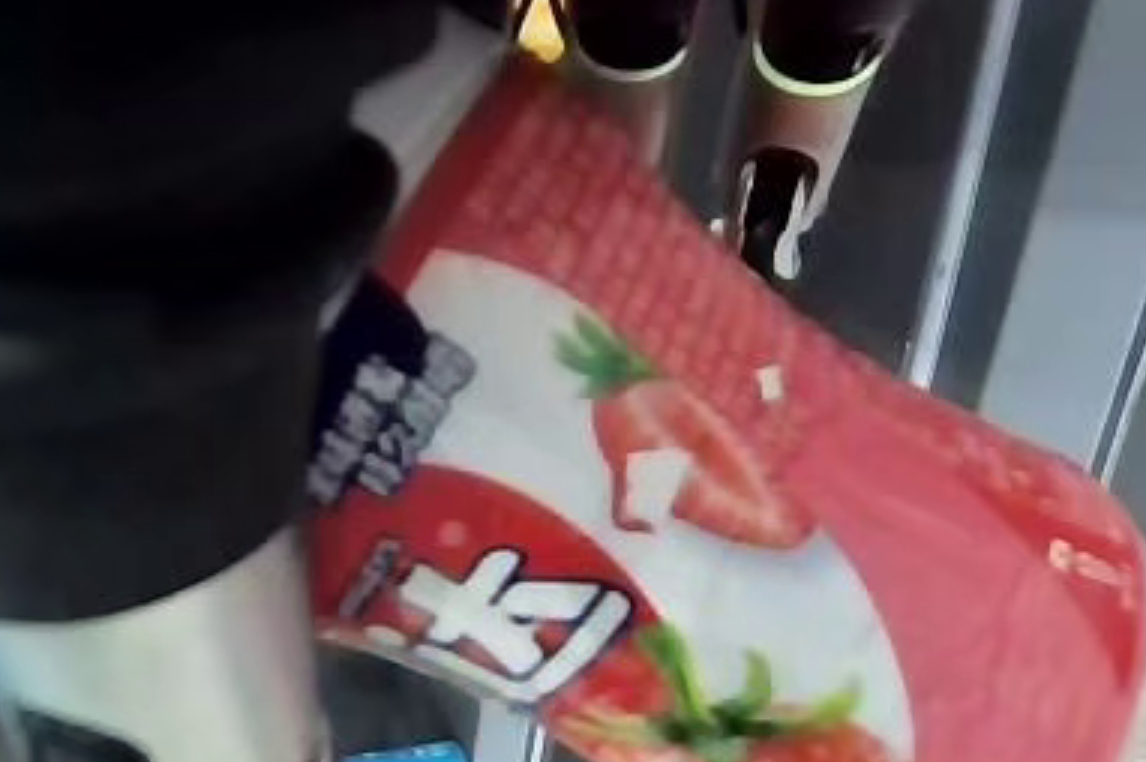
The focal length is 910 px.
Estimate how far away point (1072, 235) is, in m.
0.61
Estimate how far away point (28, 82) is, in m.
0.05
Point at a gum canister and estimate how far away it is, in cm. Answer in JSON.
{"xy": [724, 562], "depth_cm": 8.6}
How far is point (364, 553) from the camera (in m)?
0.09
